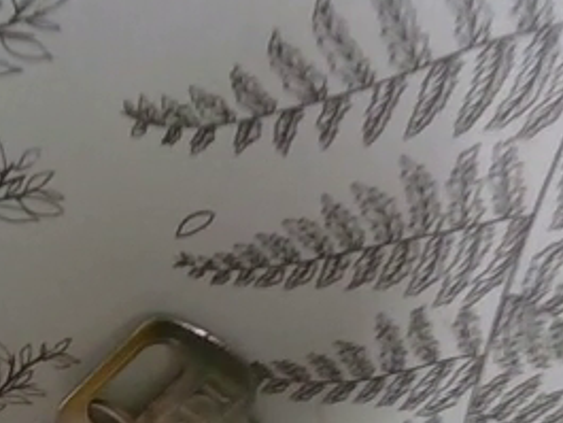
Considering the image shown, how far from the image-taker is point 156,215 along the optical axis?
101 millimetres

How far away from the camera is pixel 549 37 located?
0.10 m

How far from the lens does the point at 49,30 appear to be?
0.09m

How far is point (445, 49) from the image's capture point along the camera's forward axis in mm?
95

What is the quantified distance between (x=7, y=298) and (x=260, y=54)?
44mm

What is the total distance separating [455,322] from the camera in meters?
0.11

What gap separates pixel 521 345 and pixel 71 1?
0.07 m

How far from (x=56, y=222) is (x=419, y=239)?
4.5 cm

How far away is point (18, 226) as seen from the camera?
3.98 inches

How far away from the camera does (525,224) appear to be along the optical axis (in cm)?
10.4

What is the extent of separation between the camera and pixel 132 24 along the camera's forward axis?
0.09m

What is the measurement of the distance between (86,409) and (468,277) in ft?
0.18

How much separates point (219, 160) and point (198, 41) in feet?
0.05

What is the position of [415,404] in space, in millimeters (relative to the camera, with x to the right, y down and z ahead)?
(19, 27, 115)

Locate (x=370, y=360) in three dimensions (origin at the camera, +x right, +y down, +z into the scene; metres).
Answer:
(0.012, 0.020, 0.112)

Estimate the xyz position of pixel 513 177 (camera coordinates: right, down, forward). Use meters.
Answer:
(0.029, -0.004, 0.102)

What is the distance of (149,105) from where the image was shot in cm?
9.6
